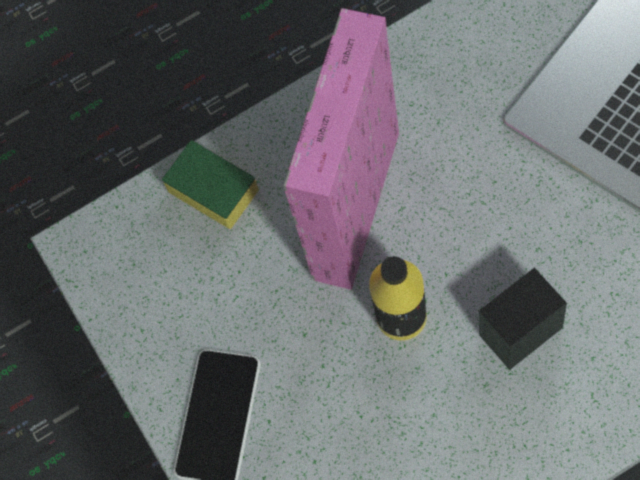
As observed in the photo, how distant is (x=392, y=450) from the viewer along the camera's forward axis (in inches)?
68.06

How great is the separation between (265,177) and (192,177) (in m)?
0.10

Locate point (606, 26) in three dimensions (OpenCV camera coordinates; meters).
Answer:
(0.369, -0.275, 1.890)

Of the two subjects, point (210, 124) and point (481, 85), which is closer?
point (481, 85)

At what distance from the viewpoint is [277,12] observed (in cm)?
269.4

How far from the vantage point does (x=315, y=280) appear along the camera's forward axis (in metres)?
1.81

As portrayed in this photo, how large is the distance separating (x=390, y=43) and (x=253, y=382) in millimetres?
490

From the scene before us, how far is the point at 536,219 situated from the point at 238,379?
417mm

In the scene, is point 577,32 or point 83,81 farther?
point 83,81

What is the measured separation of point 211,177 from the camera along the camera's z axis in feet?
6.03

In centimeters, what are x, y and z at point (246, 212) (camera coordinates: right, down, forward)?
(-9.3, -3.5, 186.0)

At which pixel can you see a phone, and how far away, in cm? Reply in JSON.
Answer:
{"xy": [217, 416], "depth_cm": 175.7}

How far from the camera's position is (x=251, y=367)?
1.77 meters

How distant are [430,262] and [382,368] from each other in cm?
14.7

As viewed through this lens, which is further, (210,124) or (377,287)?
(210,124)

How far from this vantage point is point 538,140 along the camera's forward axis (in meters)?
1.84

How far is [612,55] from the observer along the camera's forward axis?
187.4 centimetres

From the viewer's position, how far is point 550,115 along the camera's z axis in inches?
72.93
